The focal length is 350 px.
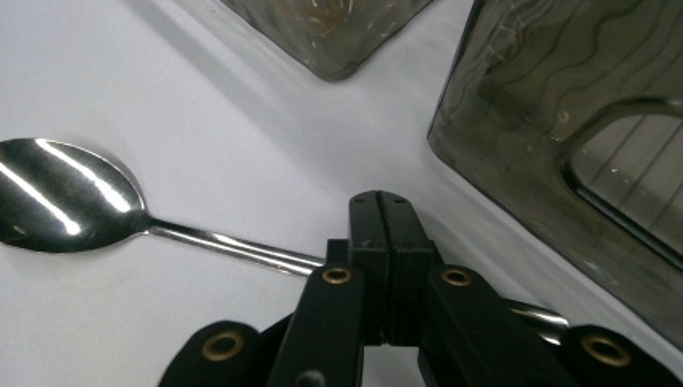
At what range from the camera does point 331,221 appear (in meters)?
0.114

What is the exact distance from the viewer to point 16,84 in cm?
14.4

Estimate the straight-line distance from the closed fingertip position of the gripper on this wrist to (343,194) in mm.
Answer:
11

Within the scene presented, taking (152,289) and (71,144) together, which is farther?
(71,144)

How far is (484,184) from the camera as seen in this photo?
10.9 centimetres

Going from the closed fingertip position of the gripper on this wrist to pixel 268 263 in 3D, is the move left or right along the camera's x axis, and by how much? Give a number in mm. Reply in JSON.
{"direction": "left", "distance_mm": 32}

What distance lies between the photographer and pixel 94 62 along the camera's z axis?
146 millimetres

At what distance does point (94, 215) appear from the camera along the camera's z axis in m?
0.114

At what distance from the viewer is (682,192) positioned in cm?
10.9

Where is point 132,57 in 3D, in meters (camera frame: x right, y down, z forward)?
(-0.087, -0.057, 0.145)

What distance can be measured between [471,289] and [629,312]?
0.071 meters

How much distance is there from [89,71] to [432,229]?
0.151 meters

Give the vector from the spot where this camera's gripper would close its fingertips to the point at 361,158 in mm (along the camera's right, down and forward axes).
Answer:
(-2, -19, 9)

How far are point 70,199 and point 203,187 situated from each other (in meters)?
0.042

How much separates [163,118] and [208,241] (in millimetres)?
54

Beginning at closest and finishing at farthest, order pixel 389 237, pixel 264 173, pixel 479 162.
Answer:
1. pixel 389 237
2. pixel 479 162
3. pixel 264 173

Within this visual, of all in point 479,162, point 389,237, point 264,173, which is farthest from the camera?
point 264,173

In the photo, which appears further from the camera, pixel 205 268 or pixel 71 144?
pixel 71 144

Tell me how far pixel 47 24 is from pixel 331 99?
5.33 inches

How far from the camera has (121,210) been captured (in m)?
0.117

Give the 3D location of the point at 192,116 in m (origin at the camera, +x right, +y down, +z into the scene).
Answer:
(-0.056, -0.029, 0.132)

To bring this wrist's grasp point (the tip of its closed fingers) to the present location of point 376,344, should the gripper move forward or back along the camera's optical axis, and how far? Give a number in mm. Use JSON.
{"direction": "back", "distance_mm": 36}

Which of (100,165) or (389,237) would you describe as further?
(100,165)

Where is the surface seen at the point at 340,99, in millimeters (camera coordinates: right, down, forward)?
(0, -35, 130)

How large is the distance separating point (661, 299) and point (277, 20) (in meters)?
0.139

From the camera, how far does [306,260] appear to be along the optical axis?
11.0 cm

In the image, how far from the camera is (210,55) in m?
0.142
